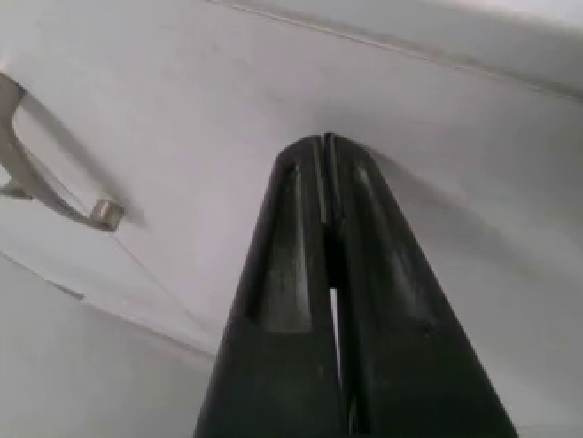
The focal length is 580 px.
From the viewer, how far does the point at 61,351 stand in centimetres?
95.1

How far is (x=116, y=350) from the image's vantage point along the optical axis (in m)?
0.941

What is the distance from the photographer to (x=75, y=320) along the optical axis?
962 millimetres

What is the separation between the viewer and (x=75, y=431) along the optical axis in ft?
2.984

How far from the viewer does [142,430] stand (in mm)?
905
